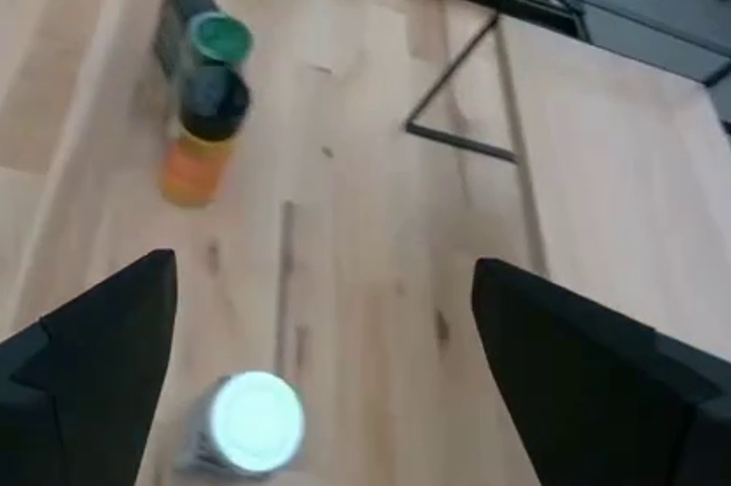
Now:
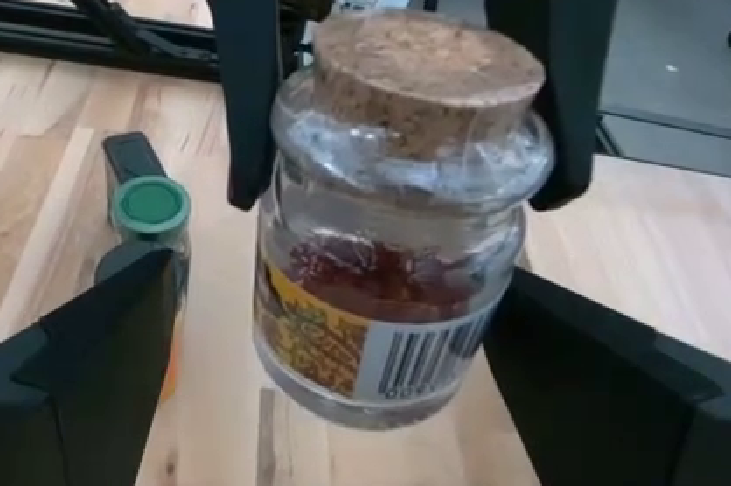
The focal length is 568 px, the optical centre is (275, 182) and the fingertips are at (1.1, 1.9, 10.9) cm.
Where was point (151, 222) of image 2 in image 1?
[224, 53]
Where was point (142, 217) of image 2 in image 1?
[216, 48]
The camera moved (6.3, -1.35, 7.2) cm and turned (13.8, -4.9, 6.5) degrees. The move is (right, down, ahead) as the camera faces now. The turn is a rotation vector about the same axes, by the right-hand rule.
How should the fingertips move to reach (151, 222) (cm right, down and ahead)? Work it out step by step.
Match in image 1: (224, 53)
Lens distortion: small
With the camera's turn undone = (224, 53) rotated by (-13.8, 4.9, -6.5) degrees = (267, 196)
Disparity in x = 267 − 151 = 116 px
Pixels from centre = 267 − 275 = -8 px
Depth = (focal length × move right − pixels from centre × move ahead) / disparity = (568 × 6.3 − (-8) × 7.2) / 116 = (3578.4 − (-57.6)) / 116 = 3636 / 116 = 31.3 cm
Right of the camera = (x − centre x) × depth / focal length = (151 − 275) × 31.3 / 568 = -6.8 cm
Down from the camera = (y − centre y) × depth / focal length = (222 − 182) × 31.3 / 568 = 2.2 cm
From the fingertips = (right, down, depth) − fingertips = (-6.8, 2.2, 31.3) − (1.1, 1.9, 10.9) = (-7.9, 0.3, 20.4) cm
Between the fingers? no
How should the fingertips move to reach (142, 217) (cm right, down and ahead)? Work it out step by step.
Match in image 1: (216, 48)
Lens distortion: small
With the camera's turn undone = (216, 48) rotated by (-13.8, 4.9, -6.5) degrees = (259, 192)
Disparity in x = 259 − 142 = 117 px
Pixels from centre = 259 − 275 = -16 px
Depth = (focal length × move right − pixels from centre × move ahead) / disparity = (568 × 6.3 − (-16) × 7.2) / 117 = (3578.4 − (-115.2)) / 117 = 3693.6 / 117 = 31.6 cm
Right of the camera = (x − centre x) × depth / focal length = (142 − 275) × 31.6 / 568 = -7.4 cm
Down from the camera = (y − centre y) × depth / focal length = (217 − 182) × 31.6 / 568 = 1.9 cm
From the fingertips = (right, down, depth) − fingertips = (-7.4, 1.9, 31.6) − (1.1, 1.9, 10.9) = (-8.5, 0.0, 20.7) cm
Between the fingers? no
